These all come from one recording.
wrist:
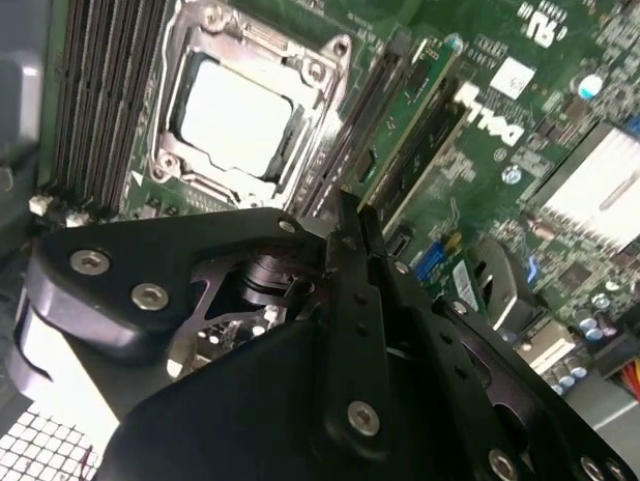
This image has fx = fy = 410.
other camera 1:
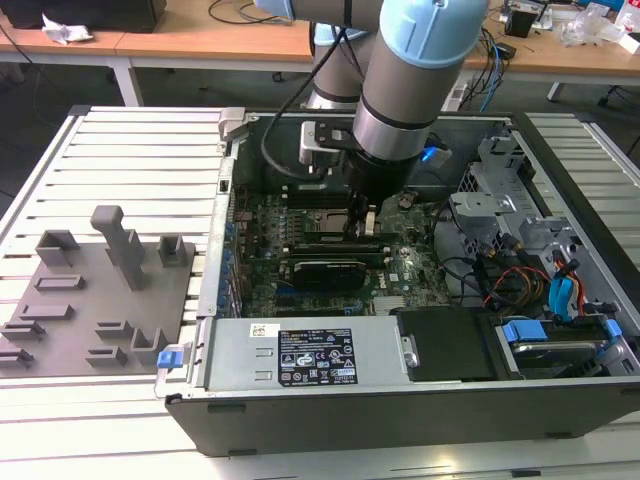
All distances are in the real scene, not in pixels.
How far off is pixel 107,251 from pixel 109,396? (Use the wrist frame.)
2.7 centimeters

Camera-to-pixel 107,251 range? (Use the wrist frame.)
7.8 centimeters

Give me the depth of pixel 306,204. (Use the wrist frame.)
20.5 centimeters

